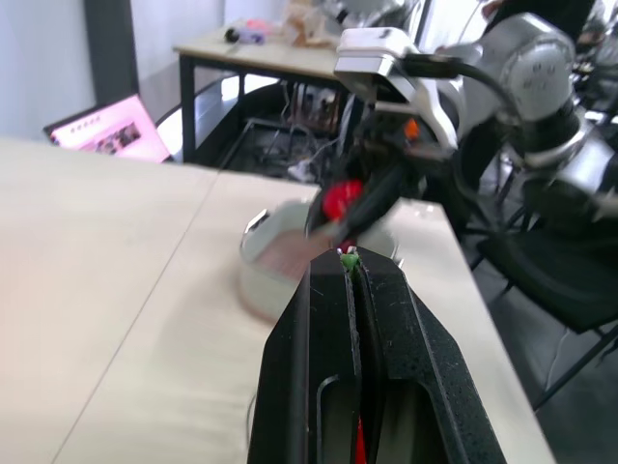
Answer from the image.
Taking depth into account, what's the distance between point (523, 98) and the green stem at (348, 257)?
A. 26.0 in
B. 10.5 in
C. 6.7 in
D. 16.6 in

B

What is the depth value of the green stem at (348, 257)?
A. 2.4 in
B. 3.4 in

B

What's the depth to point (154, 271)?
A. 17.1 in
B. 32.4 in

A

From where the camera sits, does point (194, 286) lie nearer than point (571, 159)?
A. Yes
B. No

B

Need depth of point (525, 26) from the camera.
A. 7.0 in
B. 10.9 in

B

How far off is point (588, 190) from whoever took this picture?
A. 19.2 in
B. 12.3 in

B

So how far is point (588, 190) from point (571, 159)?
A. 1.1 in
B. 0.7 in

A

